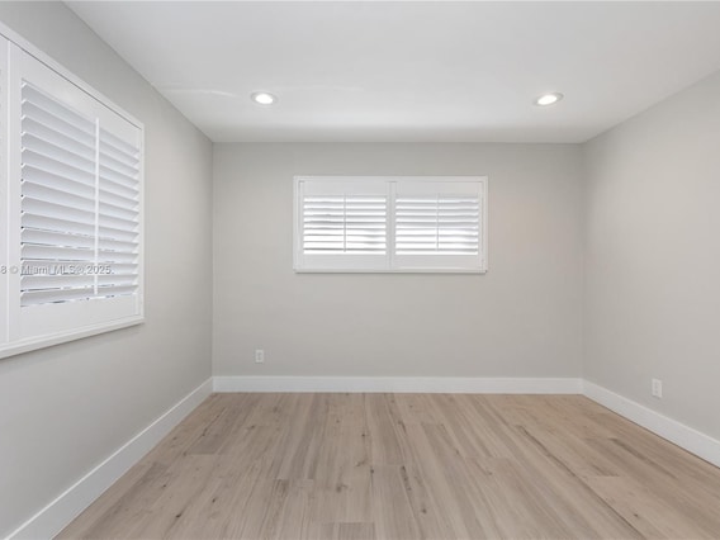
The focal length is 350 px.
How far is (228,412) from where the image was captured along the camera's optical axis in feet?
9.65

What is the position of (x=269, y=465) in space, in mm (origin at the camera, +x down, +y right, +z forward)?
(1214, -564, 2154)

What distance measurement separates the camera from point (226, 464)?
7.08ft

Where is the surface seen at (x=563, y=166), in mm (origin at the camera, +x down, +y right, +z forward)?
(-1030, 2024, 3518)

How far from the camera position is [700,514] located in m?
1.80

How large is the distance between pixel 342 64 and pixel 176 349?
237 cm

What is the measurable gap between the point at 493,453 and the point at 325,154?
2.91 meters

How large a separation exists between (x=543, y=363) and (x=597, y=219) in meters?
1.47

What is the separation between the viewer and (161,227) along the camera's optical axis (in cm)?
249

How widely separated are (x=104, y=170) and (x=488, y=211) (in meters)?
3.13

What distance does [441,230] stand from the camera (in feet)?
11.5

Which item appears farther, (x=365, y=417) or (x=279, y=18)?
(x=365, y=417)

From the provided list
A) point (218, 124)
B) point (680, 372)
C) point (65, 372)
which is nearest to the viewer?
point (65, 372)

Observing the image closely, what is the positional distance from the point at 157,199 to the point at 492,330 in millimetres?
3149

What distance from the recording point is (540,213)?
3.52 metres

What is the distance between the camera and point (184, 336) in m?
2.84

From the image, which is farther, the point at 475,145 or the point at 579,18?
the point at 475,145

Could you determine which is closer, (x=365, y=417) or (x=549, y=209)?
(x=365, y=417)

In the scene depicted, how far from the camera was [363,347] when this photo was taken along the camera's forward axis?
3.49 meters

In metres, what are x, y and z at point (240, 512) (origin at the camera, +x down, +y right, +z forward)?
(1.22, -0.61, 1.75)

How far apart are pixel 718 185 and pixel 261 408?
3.65 metres

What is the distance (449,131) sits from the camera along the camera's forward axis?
3190 mm

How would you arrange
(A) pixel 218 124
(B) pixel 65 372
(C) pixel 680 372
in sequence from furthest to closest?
(A) pixel 218 124
(C) pixel 680 372
(B) pixel 65 372
